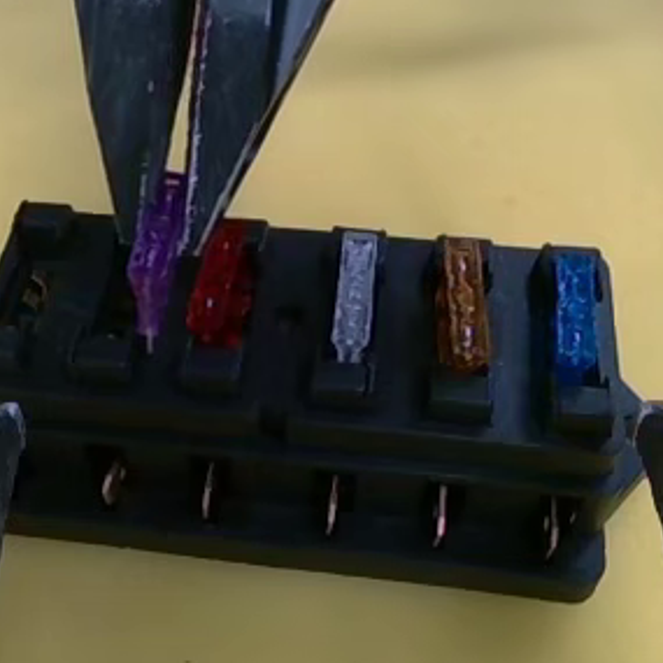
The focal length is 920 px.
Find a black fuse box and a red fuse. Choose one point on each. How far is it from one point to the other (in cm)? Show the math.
Black fuse box: pixel (266, 450), depth ≈ 12.4 cm
Red fuse: pixel (219, 310), depth ≈ 12.4 cm
Difference across the image ≈ 2.0 cm
Depth difference = 12.4 - 12.4 = 0.0 cm
Total distance = √(difference across the image² + depth difference²) = √(2.0² + 0.0²) = 2.0 cm
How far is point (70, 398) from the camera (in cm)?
12.4
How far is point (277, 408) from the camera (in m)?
0.122
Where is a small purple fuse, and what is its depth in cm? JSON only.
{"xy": [161, 217], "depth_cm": 11.8}
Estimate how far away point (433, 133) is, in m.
0.191
